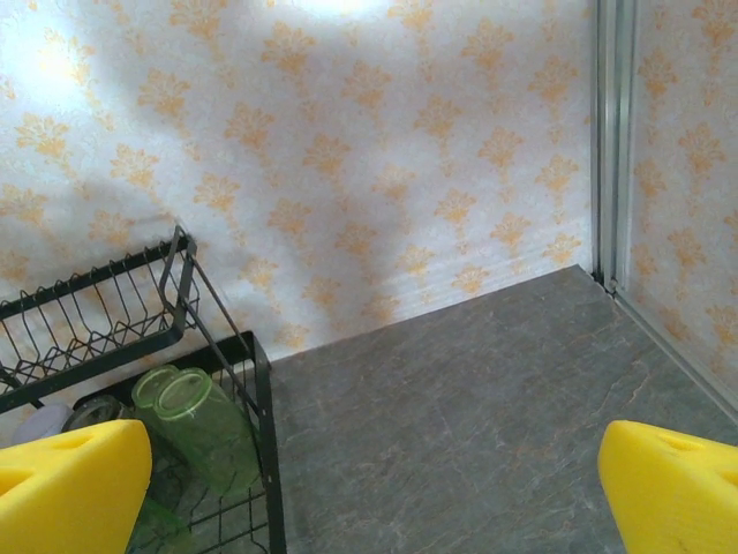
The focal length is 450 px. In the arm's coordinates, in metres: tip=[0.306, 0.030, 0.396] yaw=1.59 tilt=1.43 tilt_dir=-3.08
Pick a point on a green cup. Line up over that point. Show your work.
Green cup: at (190, 418)
Where the gripper would land: below the image
Gap right in the image ≈ -0.261 m
Gap up in the image ≈ 0.230 m
Image right, in the arm's axes = (cos(yaw), sin(yaw)) = (cos(1.59), sin(1.59)) = (-0.019, 1.000)
Image up, in the arm's axes = (-sin(yaw), cos(yaw)) = (-1.000, -0.019)
Move = gap right * image right + gap up * image up = -0.261 * (-0.019, 1.000) + 0.230 * (-1.000, -0.019) = (-0.225, -0.265) m
Goal = tip + move = (0.306, 0.030) + (-0.225, -0.265) = (0.081, -0.235) m
Length of the move = sqrt((-0.225)^2 + (-0.265)^2) = 0.348 m
Lined up already (within 0.02 m)? 0.348 >= 0.02, so no
